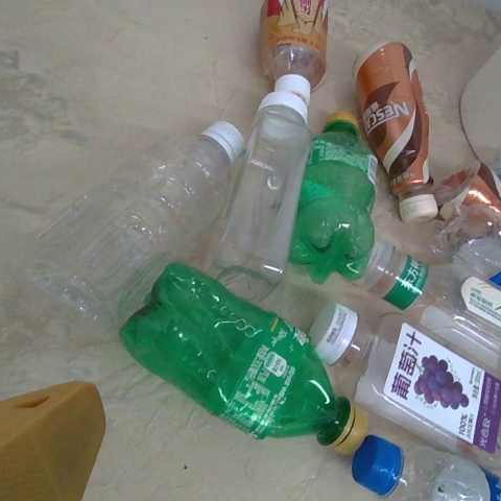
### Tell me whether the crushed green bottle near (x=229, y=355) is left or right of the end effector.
left

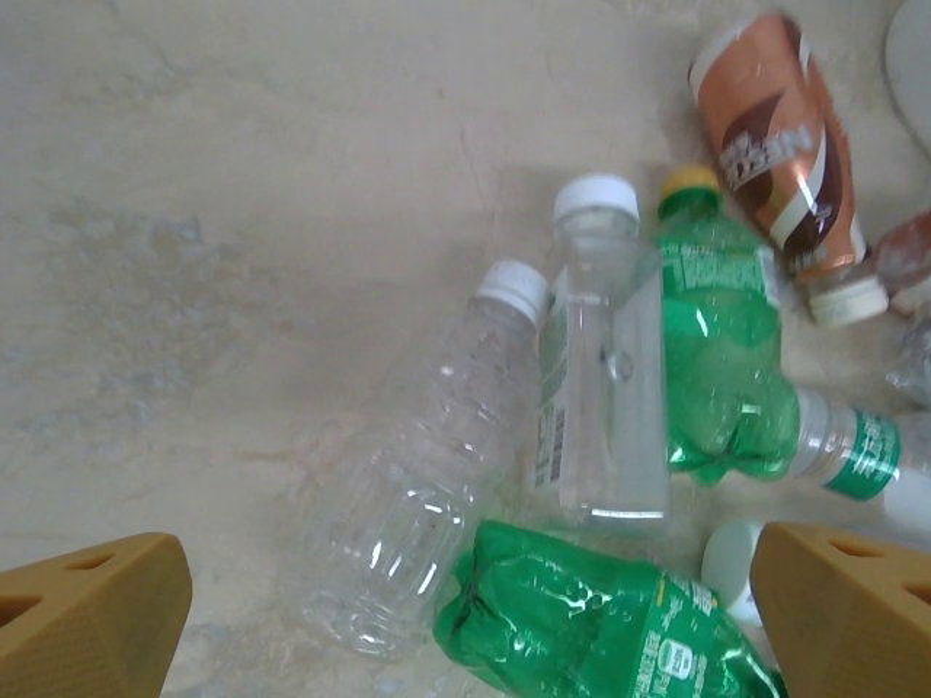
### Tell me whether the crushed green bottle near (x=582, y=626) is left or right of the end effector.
right

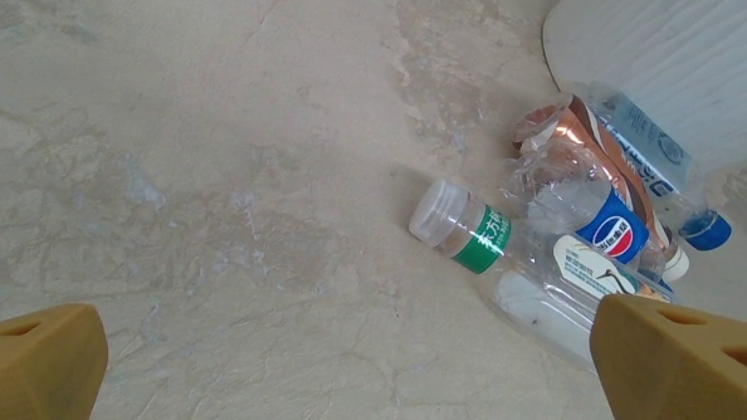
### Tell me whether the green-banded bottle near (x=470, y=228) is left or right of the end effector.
right

